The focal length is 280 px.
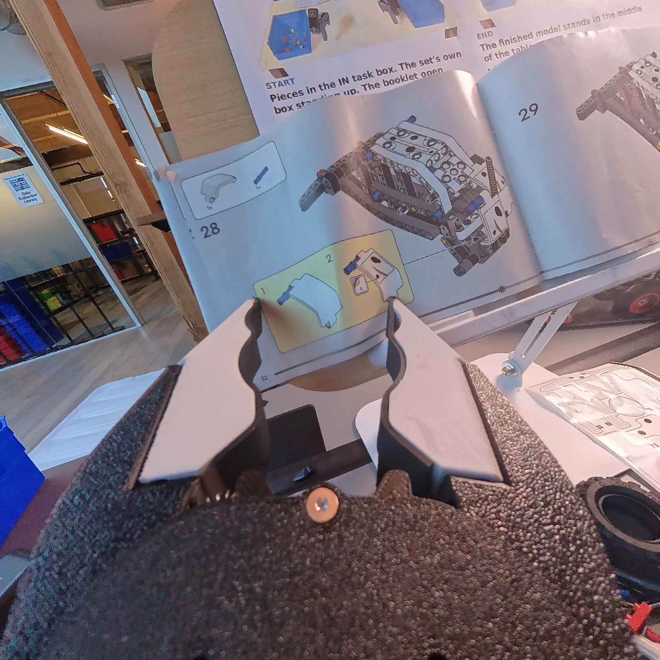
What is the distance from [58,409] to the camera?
6.795 ft

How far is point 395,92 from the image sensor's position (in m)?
0.150

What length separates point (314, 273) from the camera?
0.146 metres

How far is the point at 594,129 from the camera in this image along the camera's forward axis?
0.513 feet

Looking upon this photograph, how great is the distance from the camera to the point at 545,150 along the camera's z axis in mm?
155

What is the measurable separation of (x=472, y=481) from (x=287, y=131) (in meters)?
0.170

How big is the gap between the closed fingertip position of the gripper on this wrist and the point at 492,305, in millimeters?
90

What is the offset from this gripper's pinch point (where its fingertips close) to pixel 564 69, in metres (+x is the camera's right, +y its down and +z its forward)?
(0.130, -0.130, 0.001)

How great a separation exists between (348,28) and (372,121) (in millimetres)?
62

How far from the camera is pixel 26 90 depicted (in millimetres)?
2508

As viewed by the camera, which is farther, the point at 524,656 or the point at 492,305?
the point at 492,305

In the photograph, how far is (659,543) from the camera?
161mm

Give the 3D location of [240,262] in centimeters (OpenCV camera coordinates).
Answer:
(-4.8, -3.6, 14.9)

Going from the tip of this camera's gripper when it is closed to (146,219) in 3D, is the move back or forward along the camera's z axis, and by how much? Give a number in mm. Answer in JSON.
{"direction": "forward", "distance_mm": 1125}

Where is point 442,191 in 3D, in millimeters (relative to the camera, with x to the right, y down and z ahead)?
(62, -76, 152)

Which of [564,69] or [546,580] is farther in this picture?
[564,69]

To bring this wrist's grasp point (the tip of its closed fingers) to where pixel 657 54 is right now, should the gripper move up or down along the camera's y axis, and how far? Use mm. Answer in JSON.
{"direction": "up", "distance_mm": 155}

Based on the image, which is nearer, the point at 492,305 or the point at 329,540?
the point at 329,540

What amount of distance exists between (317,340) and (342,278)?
35mm

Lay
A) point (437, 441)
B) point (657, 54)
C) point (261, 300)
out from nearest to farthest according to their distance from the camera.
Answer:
point (437, 441) < point (261, 300) < point (657, 54)

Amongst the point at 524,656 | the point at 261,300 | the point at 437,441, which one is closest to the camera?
the point at 524,656

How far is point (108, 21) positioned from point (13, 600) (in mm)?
4053

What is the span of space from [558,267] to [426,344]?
0.389 feet

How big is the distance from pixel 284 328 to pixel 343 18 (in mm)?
180

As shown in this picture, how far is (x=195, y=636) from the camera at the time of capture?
0.124 ft

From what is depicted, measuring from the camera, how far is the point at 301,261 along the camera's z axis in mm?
147

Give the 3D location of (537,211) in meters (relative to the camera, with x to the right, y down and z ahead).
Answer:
(0.119, -0.068, 0.159)
